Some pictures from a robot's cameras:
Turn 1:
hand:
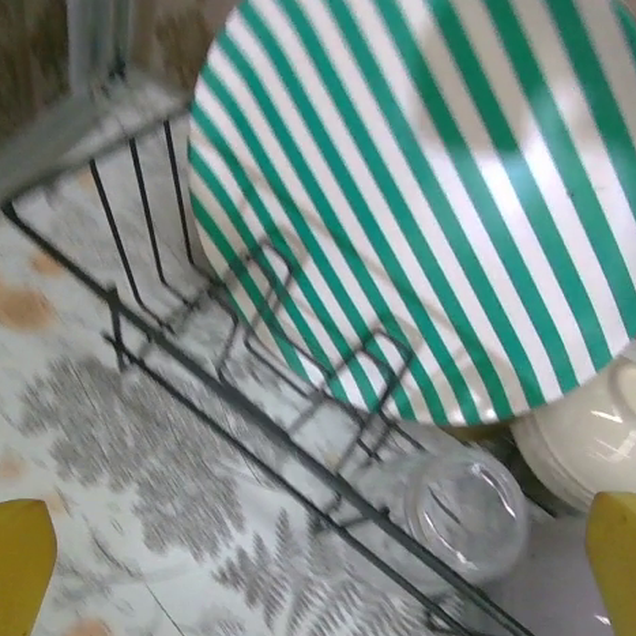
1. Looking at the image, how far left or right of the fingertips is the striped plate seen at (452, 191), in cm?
Right by 6.7 centimeters.
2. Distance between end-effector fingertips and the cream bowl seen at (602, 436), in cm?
Approx. 28.5 centimeters.
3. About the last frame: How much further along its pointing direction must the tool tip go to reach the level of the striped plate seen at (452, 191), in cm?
Approx. 18.6 centimeters.
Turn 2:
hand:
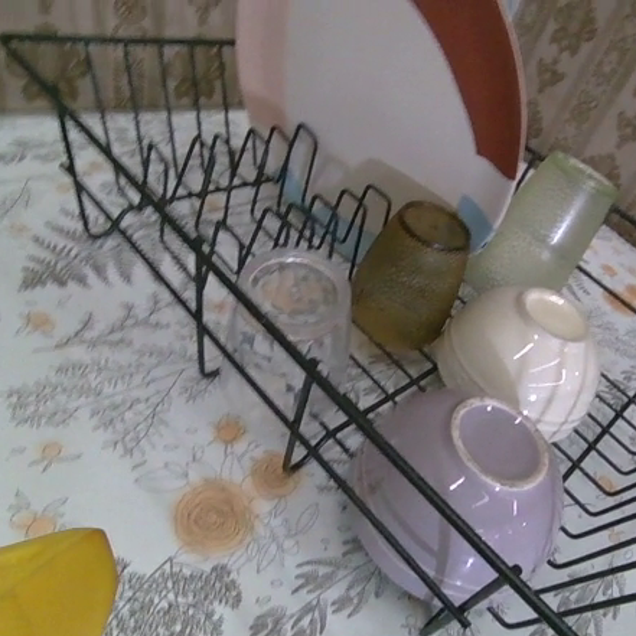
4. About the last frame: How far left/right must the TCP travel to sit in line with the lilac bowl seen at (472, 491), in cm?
Right by 3.7 centimeters.
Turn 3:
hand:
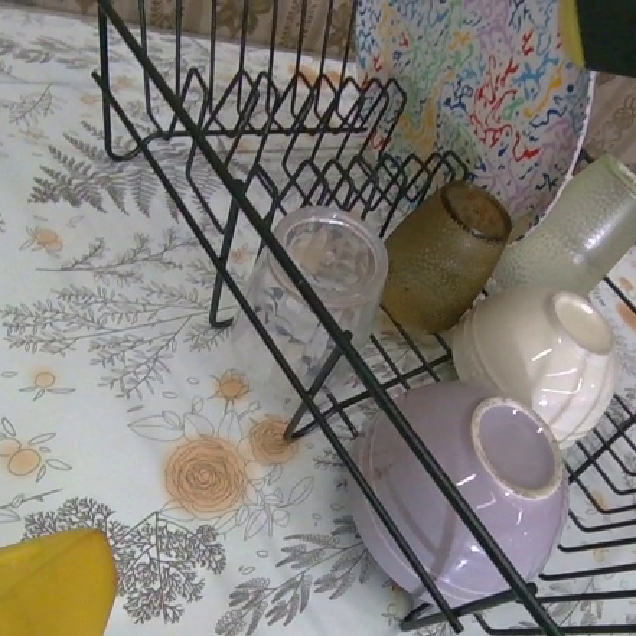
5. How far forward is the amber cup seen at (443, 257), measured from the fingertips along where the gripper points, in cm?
Approx. 25.0 centimeters.
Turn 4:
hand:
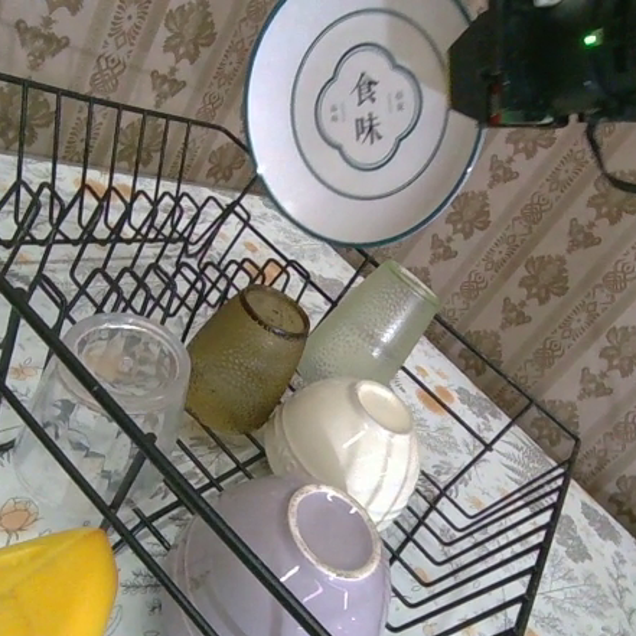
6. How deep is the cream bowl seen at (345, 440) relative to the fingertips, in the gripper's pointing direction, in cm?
Approx. 21.8 centimeters.
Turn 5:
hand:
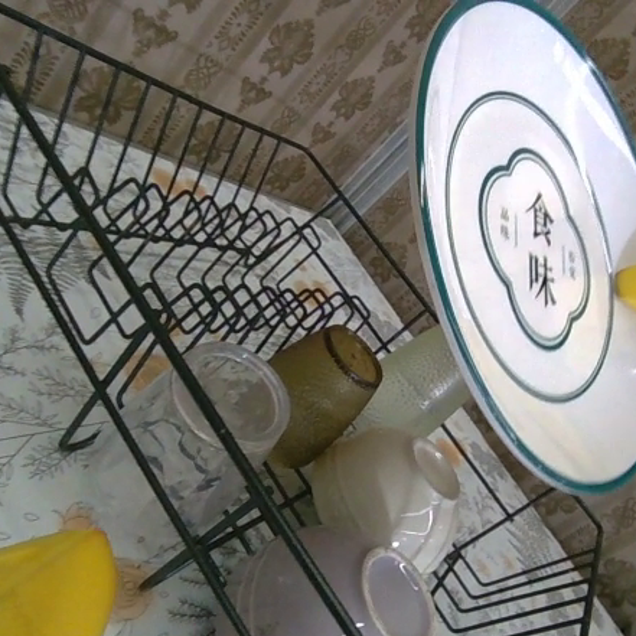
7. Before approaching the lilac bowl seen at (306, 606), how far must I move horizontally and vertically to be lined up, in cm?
Left by 3.5 centimeters; down by 13.4 centimeters.
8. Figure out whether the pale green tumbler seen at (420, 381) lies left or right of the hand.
Right.
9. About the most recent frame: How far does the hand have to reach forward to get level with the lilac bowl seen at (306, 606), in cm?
Approx. 9.9 centimeters.
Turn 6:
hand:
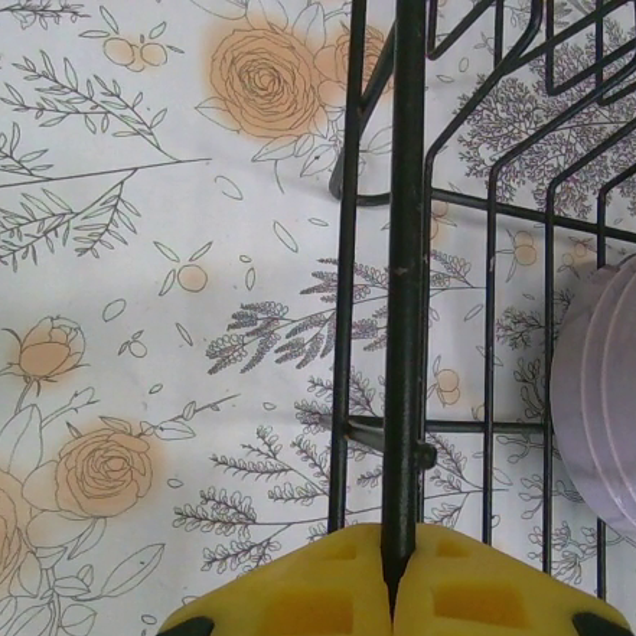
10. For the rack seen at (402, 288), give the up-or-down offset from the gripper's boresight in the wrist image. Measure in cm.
Up by 4.4 centimeters.
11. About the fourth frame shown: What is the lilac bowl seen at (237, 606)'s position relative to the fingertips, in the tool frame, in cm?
Left by 6.2 centimeters; down by 12.6 centimeters; forward by 9.2 centimeters.
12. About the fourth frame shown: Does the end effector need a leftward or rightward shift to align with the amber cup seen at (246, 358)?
Left.
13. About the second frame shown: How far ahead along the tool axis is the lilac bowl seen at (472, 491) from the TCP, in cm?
Approx. 12.5 centimeters.
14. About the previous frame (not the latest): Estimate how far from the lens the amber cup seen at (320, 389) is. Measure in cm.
Approx. 33.8 centimeters.
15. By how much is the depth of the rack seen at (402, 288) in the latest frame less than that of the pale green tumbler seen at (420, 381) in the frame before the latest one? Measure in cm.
36.5 centimeters.
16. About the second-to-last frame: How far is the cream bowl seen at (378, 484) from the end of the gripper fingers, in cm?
Approx. 26.1 centimeters.
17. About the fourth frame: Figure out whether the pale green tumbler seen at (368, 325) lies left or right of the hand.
Left.
